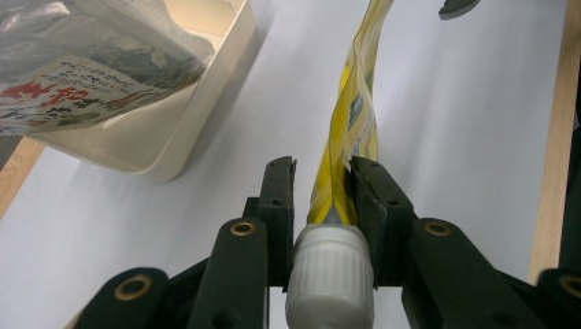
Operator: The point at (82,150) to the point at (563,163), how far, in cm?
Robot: Approximately 44.7 cm.
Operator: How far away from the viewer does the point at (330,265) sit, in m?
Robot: Approximately 0.074 m.
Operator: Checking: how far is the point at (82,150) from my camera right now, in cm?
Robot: Approximately 30.9 cm.
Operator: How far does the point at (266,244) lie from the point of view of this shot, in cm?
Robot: Approximately 6.9 cm.
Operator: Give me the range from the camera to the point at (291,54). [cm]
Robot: Approximately 32.6 cm.
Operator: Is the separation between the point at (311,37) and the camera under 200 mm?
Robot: No.
